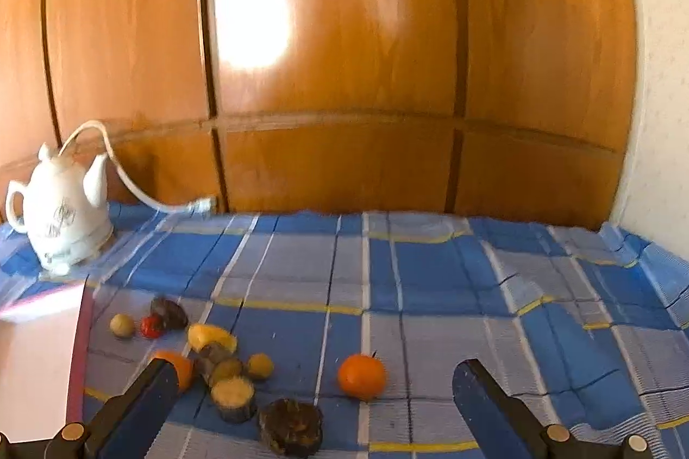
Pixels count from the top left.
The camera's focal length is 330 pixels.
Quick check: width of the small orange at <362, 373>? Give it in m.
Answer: Edge to edge, the small orange at <362, 373> spans 0.038 m.
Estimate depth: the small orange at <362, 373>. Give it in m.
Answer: The camera sees the small orange at <362, 373> at a depth of 0.247 m.
